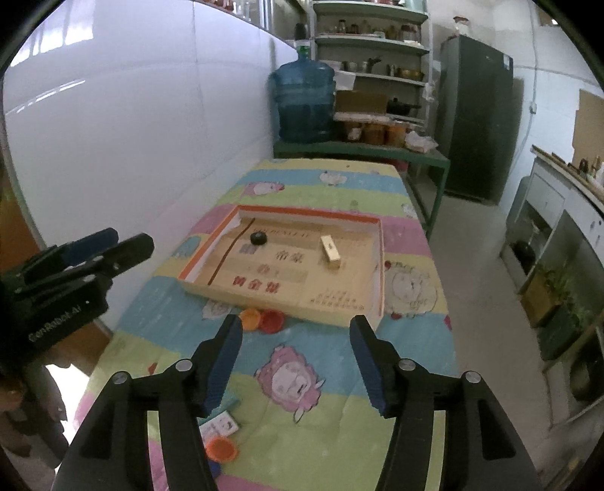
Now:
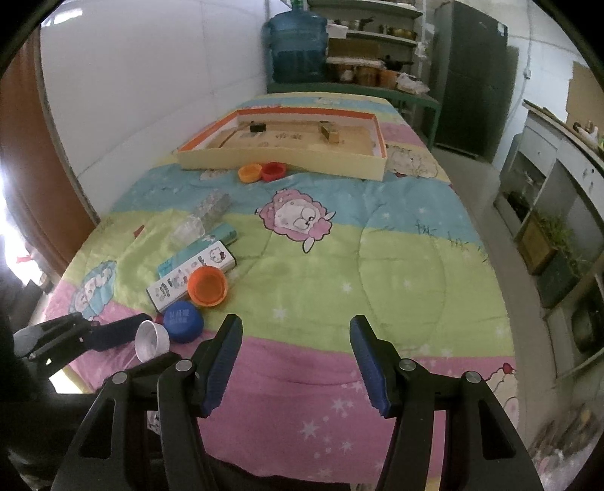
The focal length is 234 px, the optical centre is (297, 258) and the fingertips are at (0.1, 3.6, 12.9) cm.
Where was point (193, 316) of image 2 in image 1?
[212, 465]
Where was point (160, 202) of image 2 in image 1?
[167, 336]
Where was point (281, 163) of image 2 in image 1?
[280, 312]
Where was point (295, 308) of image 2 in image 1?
[285, 468]
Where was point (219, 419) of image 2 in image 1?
out of view
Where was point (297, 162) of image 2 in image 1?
[294, 313]
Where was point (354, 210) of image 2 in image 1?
[343, 376]
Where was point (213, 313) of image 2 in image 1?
[227, 465]
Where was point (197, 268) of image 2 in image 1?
[211, 434]
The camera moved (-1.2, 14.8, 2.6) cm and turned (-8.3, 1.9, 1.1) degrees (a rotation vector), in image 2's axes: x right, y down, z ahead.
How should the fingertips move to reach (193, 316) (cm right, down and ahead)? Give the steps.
Same point in image 1: (212, 465)
Lens distortion: too large to triangulate
Depth by eye ≈ 14.8 cm
Right of the camera ≈ -7.3 cm
Down from the camera ≈ 4.1 cm
Offset = (right, down, depth) - fingertips = (-7.3, 4.1, 14.8) - (0.1, 3.6, 12.9) = (-7.4, 0.5, 1.9) cm
Between the fingers? no
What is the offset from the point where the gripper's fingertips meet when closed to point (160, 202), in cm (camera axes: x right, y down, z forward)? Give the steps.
Same point in image 1: (167, 336)
Lens distortion: too large to triangulate
Depth by eye ≈ 26.2 cm
Right of the camera ≈ -18.1 cm
Down from the camera ≈ -7.4 cm
Offset = (right, down, depth) - fingertips = (-18.1, -7.4, 26.2) - (0.1, 3.6, 12.9) = (-18.2, -11.0, 13.3) cm
Between the fingers? no
